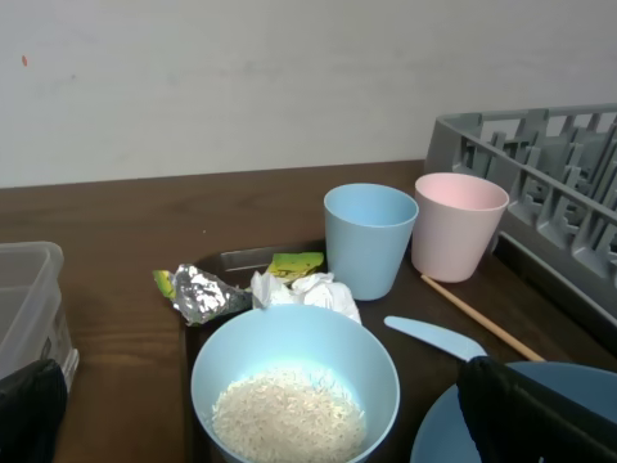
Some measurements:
[request] Sweeping left in the camera image, does the gripper travel away from or toward the pink cup at column 442, row 238?
[reply] away from
[request] From the camera's perspective, if the gripper moves sideways to knock the blue cup at column 370, row 211 aside, is the gripper side farthest from the blue cup at column 370, row 211 its left or right?
[reply] left
[request] If this image were rotated 180 degrees, which side of the gripper would the blue cup at column 370, row 211 be on, right or left?
[reply] left
